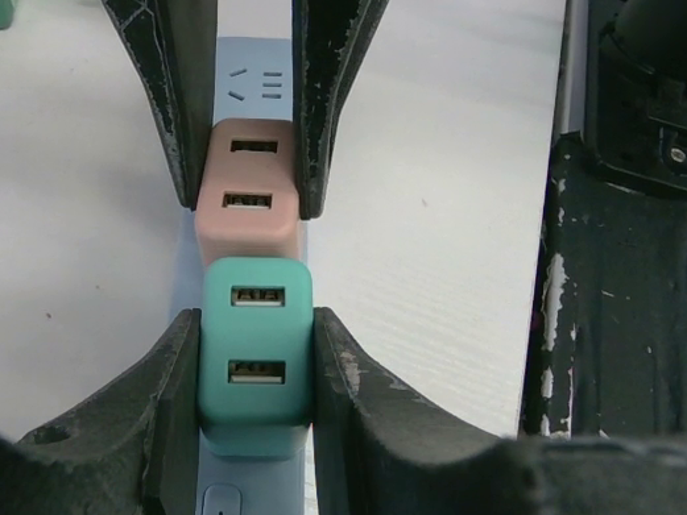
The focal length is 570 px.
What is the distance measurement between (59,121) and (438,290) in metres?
0.185

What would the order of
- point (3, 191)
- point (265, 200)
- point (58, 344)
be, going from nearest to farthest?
1. point (265, 200)
2. point (58, 344)
3. point (3, 191)

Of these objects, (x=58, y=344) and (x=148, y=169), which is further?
(x=148, y=169)

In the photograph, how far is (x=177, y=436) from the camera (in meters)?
0.085

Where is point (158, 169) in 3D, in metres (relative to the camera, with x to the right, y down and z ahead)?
(-0.082, -0.039, 0.244)

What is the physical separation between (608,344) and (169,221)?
180 millimetres

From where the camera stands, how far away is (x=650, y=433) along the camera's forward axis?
0.711 feet

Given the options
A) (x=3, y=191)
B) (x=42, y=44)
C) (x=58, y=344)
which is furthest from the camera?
(x=42, y=44)

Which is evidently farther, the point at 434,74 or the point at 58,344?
the point at 434,74

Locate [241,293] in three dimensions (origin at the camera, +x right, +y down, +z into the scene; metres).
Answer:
(-0.024, 0.008, 0.132)

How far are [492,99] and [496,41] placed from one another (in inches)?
2.04

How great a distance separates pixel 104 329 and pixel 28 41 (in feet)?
0.575

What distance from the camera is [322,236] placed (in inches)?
9.44

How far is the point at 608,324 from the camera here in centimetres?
24.0

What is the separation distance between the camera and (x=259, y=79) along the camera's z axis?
0.242 meters

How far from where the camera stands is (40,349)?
19.0 centimetres

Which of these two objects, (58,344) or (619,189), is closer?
(58,344)

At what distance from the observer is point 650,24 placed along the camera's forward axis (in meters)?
0.300

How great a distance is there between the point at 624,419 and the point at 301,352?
0.486 ft

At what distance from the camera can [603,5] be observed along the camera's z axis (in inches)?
13.97

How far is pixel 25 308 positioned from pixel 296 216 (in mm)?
123

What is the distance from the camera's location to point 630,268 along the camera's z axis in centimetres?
25.8

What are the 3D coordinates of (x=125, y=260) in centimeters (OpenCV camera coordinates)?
(-8.6, 0.1, 21.6)
